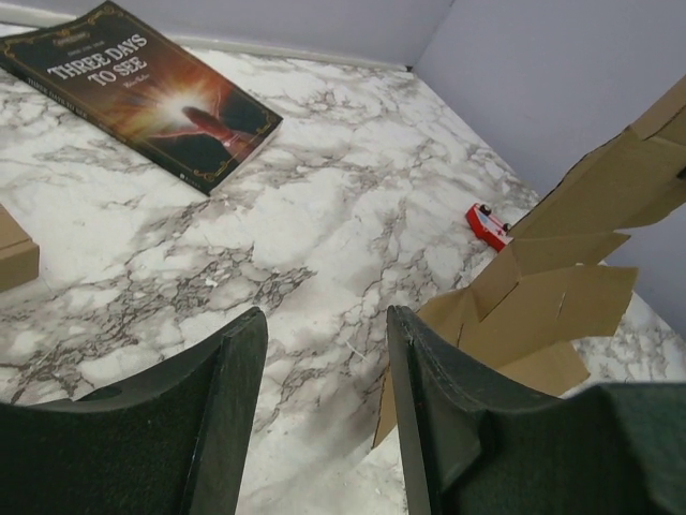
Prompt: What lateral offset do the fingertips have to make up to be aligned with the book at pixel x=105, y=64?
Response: 20.9 cm left

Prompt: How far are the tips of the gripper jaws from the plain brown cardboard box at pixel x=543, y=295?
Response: 27.2 cm

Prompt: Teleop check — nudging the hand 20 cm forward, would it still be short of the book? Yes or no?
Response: yes

